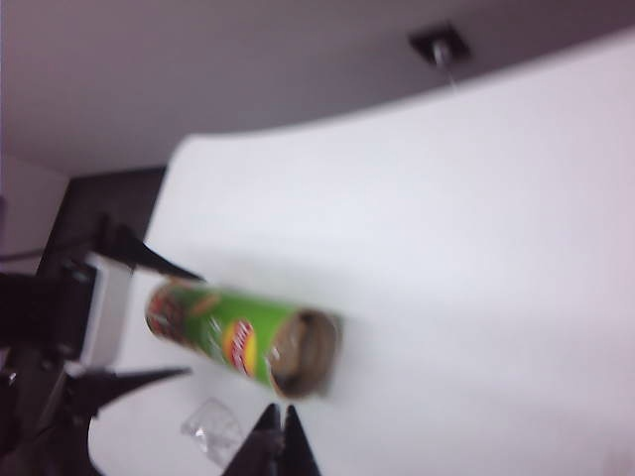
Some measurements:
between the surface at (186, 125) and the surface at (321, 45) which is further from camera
The surface at (186, 125).
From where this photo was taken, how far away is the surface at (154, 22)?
Around 925mm.
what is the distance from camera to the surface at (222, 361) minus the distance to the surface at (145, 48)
Around -669mm.
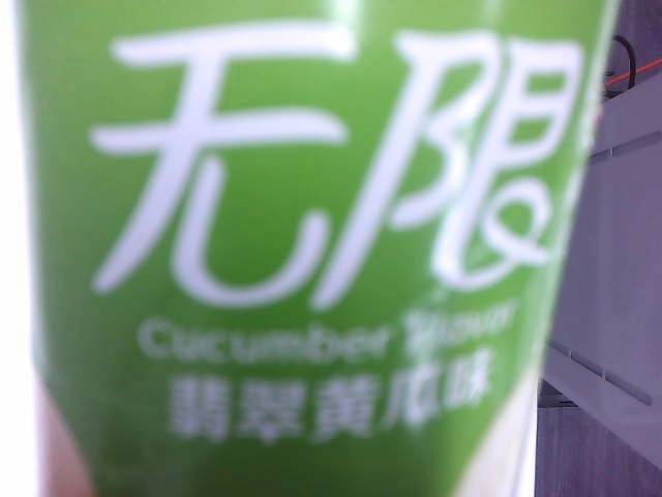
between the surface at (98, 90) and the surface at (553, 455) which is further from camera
The surface at (553, 455).
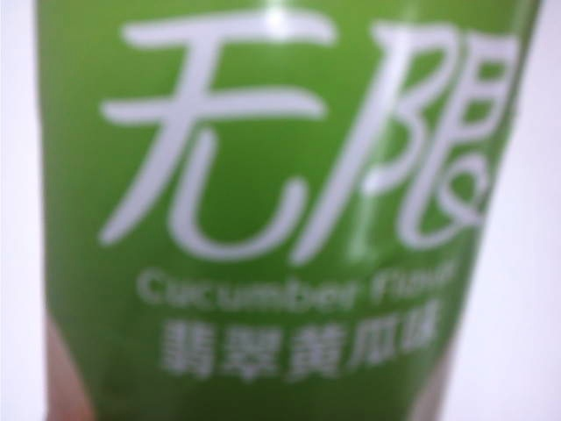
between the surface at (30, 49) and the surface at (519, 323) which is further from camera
The surface at (30, 49).
